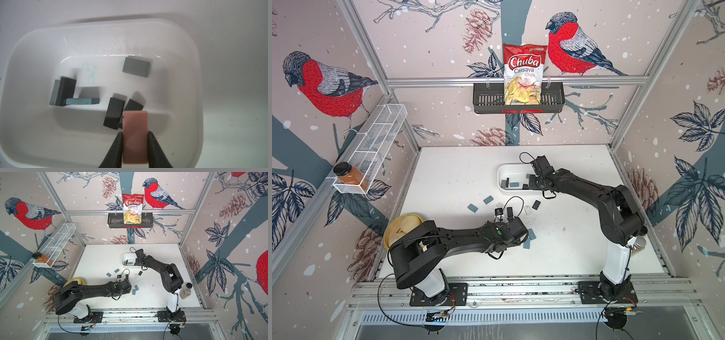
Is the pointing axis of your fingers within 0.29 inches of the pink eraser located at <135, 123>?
no

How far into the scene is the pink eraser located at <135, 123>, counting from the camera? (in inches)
3.5

